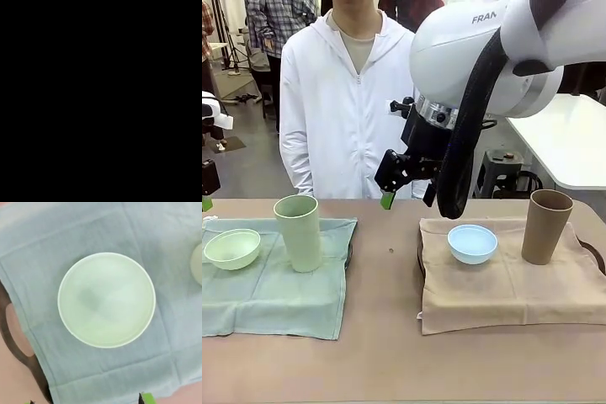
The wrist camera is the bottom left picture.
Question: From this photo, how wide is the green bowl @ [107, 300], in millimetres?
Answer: 115 millimetres.

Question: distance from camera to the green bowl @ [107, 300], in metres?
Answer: 0.31 metres.

